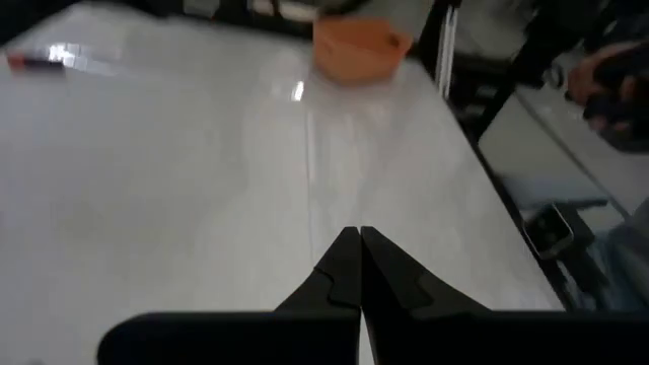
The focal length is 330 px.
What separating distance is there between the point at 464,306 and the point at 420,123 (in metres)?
0.45

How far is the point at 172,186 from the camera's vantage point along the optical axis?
29.9 cm

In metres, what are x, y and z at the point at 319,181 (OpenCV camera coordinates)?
(-0.007, -0.004, 0.345)

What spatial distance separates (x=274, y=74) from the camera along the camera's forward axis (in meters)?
0.48

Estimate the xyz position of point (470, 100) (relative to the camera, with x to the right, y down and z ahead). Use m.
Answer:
(0.305, -0.180, 0.695)

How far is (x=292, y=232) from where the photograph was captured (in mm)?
292

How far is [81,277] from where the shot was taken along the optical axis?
8.86 inches

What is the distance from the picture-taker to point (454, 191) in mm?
386

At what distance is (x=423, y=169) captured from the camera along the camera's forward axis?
401 millimetres

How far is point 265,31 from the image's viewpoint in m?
0.58

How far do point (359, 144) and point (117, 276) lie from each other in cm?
28.4

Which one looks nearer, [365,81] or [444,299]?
[444,299]

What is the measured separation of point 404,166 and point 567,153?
2.48m

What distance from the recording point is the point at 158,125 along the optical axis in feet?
1.16

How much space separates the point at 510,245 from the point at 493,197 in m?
0.07

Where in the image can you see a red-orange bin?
[361,46]

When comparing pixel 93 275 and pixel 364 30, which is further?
pixel 364 30
